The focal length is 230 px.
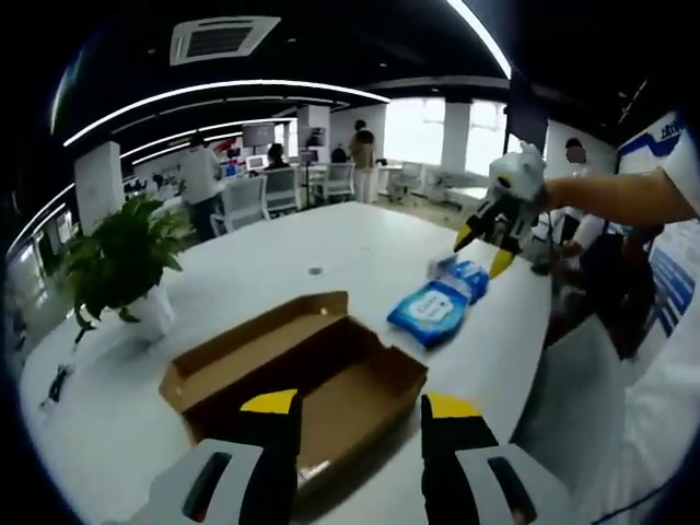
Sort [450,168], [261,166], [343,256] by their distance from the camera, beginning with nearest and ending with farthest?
[343,256] → [261,166] → [450,168]

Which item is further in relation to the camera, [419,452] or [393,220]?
[393,220]

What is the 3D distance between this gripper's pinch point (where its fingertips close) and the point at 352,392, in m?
0.242

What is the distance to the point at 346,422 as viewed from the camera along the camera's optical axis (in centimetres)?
28.9

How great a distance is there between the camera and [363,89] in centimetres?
400.4

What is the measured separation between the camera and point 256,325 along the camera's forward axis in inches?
16.05

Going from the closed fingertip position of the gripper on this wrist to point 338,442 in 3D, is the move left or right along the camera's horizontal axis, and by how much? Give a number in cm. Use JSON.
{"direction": "left", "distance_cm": 2.9}

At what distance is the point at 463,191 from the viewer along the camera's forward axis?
230.1 cm

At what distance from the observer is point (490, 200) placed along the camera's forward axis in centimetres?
29.9

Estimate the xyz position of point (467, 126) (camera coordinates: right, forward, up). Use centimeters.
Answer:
(231.2, 376.5, 346.3)

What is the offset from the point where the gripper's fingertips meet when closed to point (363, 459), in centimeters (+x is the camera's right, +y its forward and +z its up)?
(0.5, 11.9, -18.2)

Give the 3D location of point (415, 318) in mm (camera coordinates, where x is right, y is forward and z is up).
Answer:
(103, 435, -65)

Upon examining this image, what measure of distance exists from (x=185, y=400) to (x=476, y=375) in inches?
18.36

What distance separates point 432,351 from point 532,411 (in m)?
0.238

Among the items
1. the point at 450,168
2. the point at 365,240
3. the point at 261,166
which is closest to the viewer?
the point at 365,240

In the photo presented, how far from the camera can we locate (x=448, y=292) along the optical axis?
0.510m

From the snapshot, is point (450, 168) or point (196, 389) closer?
point (196, 389)

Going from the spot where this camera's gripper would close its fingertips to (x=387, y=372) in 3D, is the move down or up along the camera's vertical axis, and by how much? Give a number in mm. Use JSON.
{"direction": "down", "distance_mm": 83}

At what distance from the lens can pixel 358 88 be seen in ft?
12.890

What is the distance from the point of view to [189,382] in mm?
273

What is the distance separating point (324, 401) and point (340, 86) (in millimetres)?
5490

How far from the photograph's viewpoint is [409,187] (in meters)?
4.713

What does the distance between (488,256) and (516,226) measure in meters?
0.586

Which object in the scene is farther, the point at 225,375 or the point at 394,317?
the point at 394,317

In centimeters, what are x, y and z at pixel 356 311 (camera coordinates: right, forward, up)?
(-1.2, 51.1, -5.8)

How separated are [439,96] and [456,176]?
6.803ft

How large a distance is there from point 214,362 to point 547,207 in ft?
2.011
